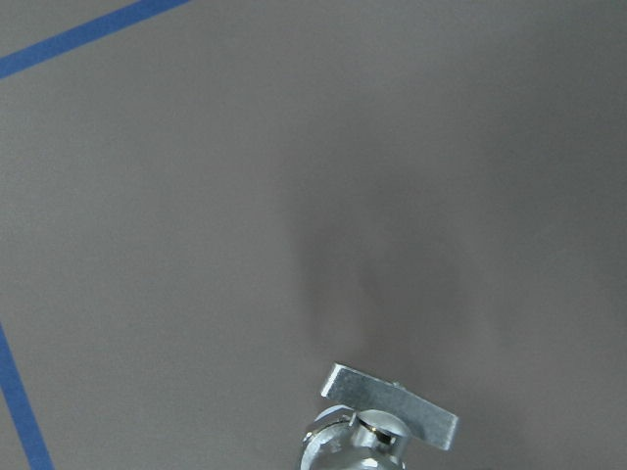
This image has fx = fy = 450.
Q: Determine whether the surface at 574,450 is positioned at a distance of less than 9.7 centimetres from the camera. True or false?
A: false
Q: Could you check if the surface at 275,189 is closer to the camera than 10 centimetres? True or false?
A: false
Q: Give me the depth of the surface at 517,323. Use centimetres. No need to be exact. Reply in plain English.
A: 21 centimetres, roughly.
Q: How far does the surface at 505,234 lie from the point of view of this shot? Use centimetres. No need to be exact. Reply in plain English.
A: 21 centimetres.
